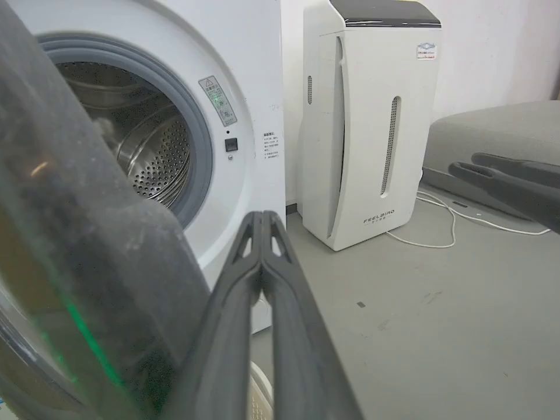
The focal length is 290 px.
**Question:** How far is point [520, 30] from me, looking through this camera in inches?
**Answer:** ~52.6 inches

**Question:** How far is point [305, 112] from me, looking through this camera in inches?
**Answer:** ~35.4 inches

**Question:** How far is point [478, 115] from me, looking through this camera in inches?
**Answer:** ~51.1 inches

